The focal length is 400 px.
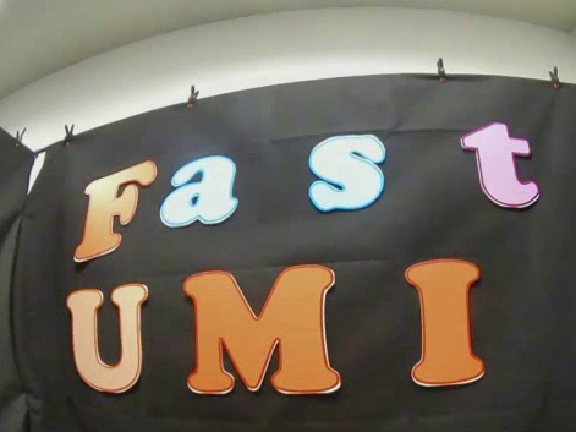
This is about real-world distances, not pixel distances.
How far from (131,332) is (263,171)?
23.46 inches

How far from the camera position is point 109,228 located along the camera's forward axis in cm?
111.6

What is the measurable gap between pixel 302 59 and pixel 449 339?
125.3 centimetres

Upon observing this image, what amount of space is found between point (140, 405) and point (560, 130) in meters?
1.516

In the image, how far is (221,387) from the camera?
859 millimetres

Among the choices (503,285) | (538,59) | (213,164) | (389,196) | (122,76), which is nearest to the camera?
(503,285)

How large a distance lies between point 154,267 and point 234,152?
16.56 inches

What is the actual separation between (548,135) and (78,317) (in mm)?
1515

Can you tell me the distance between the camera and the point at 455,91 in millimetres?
1104

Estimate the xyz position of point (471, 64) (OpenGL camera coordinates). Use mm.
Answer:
(650, 735, -1340)

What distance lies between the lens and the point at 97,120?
4.858 feet

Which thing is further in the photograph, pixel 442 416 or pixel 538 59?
pixel 538 59

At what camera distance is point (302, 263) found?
3.053ft

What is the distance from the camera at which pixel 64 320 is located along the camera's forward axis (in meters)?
1.037

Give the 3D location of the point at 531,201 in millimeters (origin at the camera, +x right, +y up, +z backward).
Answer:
(623, 76, -889)

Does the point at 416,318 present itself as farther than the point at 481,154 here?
No

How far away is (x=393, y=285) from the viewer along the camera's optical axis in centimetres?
87.0

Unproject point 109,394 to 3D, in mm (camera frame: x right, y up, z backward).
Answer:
(-541, -503, -915)

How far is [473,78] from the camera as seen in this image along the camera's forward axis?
3.681 feet

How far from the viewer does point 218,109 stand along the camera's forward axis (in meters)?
1.249

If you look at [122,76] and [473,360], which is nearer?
[473,360]

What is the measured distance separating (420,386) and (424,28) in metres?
1.572

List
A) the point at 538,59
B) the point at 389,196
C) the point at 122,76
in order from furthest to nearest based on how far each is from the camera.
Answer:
the point at 122,76 > the point at 538,59 > the point at 389,196
